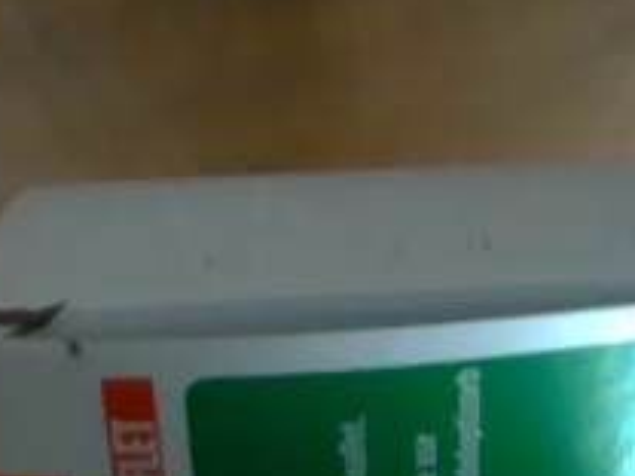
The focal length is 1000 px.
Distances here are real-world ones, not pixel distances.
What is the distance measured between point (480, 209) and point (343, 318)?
1.5 centimetres

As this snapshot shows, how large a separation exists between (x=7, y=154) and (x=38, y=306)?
55 millimetres

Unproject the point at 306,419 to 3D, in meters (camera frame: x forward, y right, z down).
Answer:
(0.054, -0.001, 0.010)

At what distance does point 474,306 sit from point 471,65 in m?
0.06

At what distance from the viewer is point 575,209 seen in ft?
0.21

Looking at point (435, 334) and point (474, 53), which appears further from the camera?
point (474, 53)

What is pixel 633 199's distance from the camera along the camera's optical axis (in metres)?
0.06

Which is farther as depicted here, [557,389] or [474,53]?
[474,53]

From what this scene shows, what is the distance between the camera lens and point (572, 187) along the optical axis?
0.07m

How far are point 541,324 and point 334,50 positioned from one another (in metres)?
0.06

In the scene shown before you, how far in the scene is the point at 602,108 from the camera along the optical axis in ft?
0.35

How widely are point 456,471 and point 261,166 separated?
2.25 inches

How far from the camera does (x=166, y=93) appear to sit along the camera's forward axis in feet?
0.34

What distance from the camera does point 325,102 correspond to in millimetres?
105

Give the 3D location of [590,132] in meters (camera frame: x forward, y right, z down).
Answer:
(0.108, 0.030, -0.011)

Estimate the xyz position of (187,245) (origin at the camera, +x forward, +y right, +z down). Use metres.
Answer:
(0.061, -0.008, 0.001)

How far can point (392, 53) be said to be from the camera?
0.339 feet

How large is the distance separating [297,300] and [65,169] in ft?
0.19

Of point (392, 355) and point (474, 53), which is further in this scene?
point (474, 53)

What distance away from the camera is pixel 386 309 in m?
0.05

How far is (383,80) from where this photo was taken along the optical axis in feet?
0.34
